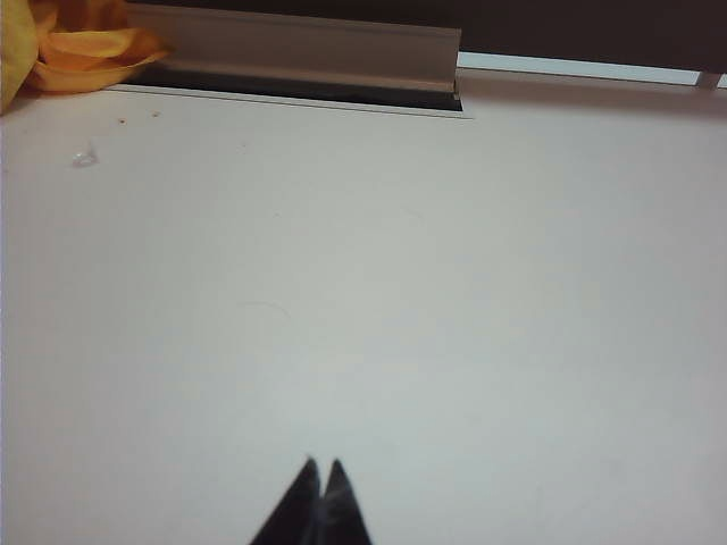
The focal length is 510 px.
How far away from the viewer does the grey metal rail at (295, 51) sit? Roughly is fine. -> 23 inches
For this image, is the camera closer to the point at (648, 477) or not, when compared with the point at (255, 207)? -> Yes
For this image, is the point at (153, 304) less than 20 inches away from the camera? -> Yes
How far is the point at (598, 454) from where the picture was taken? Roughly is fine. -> 9 inches
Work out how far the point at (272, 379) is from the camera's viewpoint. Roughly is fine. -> 10 inches
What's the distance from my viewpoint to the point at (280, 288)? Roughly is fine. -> 12 inches
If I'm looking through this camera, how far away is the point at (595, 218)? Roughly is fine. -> 15 inches
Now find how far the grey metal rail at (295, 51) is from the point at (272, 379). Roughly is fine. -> 18 inches
